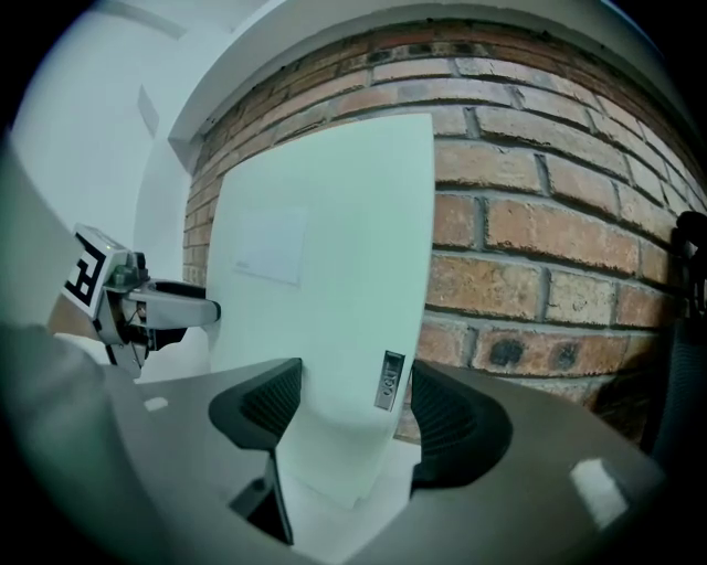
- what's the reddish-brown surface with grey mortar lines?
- It's a brick wall.
- distance camera pixel (278, 396)
- 6.5 cm.
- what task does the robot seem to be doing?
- Handling a pale sheet or folder, apparently with two grippers.
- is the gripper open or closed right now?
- The gripper is open, with a wide gap between its fingers.
